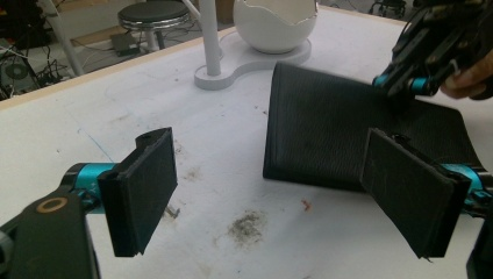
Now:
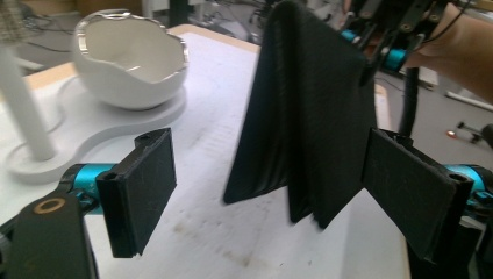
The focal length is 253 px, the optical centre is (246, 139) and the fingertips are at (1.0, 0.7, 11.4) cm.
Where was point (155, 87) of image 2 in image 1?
[291, 29]
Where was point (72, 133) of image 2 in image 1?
[229, 62]
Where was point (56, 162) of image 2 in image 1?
[221, 77]
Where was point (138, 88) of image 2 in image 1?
[279, 30]
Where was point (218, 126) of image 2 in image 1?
[338, 69]
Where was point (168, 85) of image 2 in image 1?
[300, 29]
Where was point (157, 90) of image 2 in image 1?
[293, 32]
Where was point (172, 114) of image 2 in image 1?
[300, 57]
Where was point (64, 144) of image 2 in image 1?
[224, 68]
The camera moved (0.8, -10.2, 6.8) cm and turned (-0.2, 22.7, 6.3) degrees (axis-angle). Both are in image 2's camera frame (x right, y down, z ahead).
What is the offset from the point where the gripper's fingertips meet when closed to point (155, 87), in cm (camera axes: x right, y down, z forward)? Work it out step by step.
Same point in image 1: (291, 29)
Lens distortion: small
Without the rotation = (291, 29) rotated by (0.2, -22.7, -6.3) degrees = (177, 27)
Disparity in y = 27 - 87 = -60 px
Pixels from centre = 27 - 139 = -112 px
Depth = (focal length * move down - pixels from centre * move ahead) / disparity = (253 * (-10.2) - (-112) * 6.8) / (-60) = (-2580.6 - (-761.6)) / (-60) = -1819 / (-60) = 30.3 cm
Right of the camera = (x - centre x) * depth / focal length = (155 - 246) * 30.3 / 253 = -10.9 cm
Down from the camera = (y - centre y) * depth / focal length = (87 - 139) * 30.3 / 253 = -6.2 cm
From the fingertips = (right, down, depth) - fingertips = (-10.9, -6.2, 30.3) - (1.0, 0.7, 11.4) = (-11.9, -6.9, 18.9) cm
Between the fingers? no
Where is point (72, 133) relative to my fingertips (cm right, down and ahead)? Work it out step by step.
Same point in image 1: (229, 62)
Lens distortion: small
Without the rotation = (229, 62) rotated by (0.2, -22.7, -6.3) degrees = (110, 60)
Disparity in y = 60 - 133 = -73 px
Pixels from centre = 60 - 139 = -79 px
Depth = (focal length * move down - pixels from centre * move ahead) / disparity = (253 * (-10.2) - (-79) * 6.8) / (-73) = (-2580.6 - (-537.2)) / (-73) = -2043.4 / (-73) = 28.0 cm
Right of the camera ~ -19.5 cm
Down from the camera ~ -0.7 cm
From the fingertips = (right, down, depth) - fingertips = (-19.5, -0.7, 28.0) - (1.0, 0.7, 11.4) = (-20.5, -1.4, 16.6) cm
Between the fingers? no
